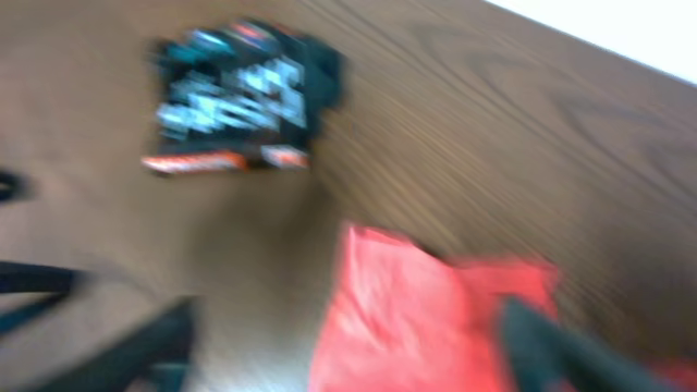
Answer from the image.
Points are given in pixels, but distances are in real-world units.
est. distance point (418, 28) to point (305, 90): 18 centimeters
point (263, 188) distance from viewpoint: 37 centimeters
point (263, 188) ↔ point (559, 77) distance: 34 centimeters
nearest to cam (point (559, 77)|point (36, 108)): point (559, 77)
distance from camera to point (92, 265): 36 centimeters
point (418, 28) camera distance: 46 centimeters
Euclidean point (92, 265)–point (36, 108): 29 centimeters
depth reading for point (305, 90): 40 centimeters
